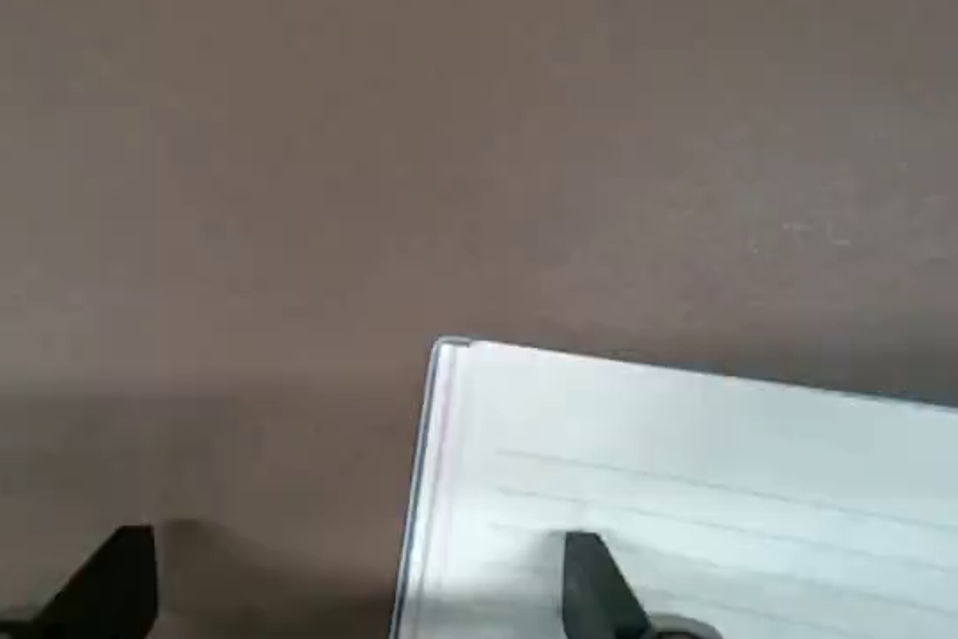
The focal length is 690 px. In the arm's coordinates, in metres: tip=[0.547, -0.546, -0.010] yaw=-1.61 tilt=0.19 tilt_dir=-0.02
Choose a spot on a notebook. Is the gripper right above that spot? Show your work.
Notebook: at (788, 517)
Where the gripper would land: (362, 538)
Offset right in the picture ≈ 0.088 m
Offset up in the picture ≈ 0.007 m
Picture right, in the arm's axes = (cos(yaw), sin(yaw)) = (cos(-1.61), sin(-1.61)) = (-0.039, -0.999)
Picture up, in the arm's axes = (-sin(yaw), cos(yaw)) = (0.999, -0.039)
Move = offset right × picture right + offset up × picture up = 0.088 × (-0.039, -0.999) + 0.007 × (0.999, -0.039) = (0.004, -0.088) m
Goal = tip + move = (0.547, -0.546) + (0.004, -0.088) = (0.551, -0.634) m
Distance to move = √(0.004² + (-0.088)²) = 0.088 m
Lined up (within 0.02 m)? 0.088 ≥ 0.02, so no
